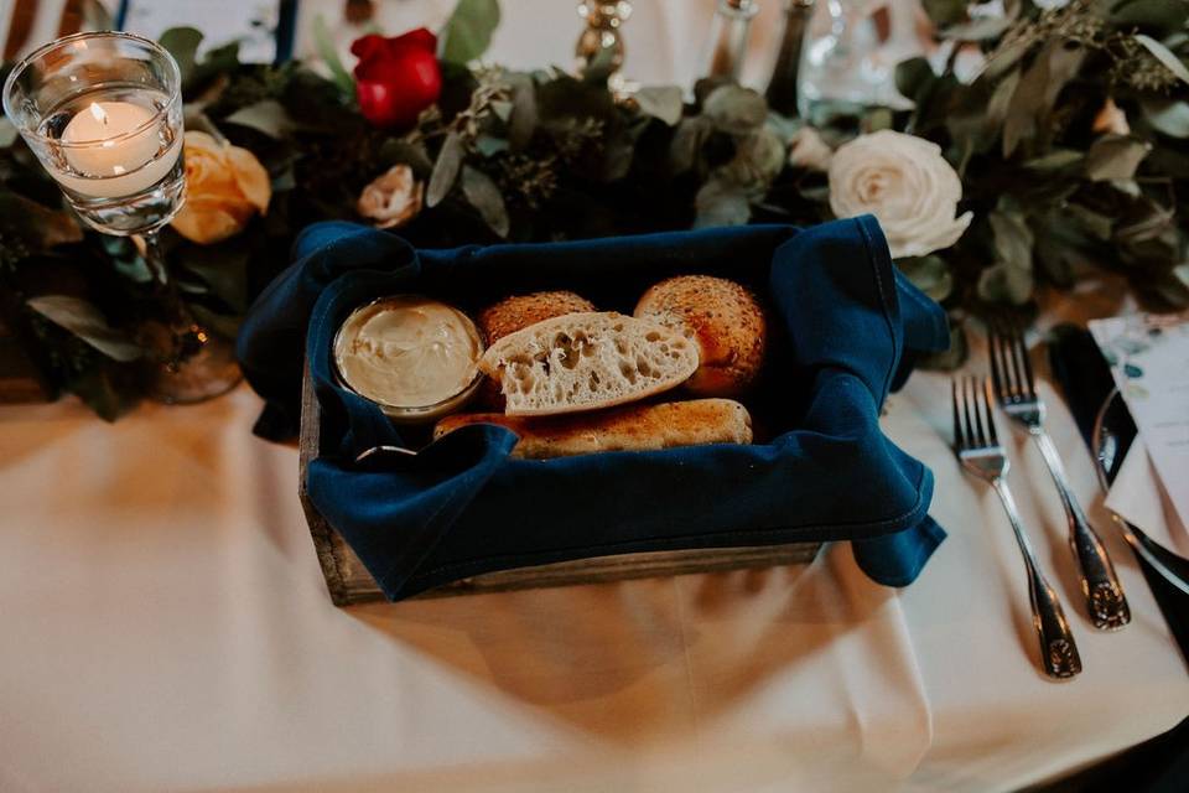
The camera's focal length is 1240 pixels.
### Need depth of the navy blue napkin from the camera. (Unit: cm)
58.6 cm

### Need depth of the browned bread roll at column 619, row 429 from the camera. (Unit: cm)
61.2 cm

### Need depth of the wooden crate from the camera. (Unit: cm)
66.8 cm

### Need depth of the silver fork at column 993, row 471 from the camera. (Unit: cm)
74.1 cm

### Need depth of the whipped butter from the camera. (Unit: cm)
64.6 cm

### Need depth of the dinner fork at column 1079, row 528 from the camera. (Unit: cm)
71.4 cm

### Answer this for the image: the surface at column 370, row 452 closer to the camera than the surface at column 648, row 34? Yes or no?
Yes

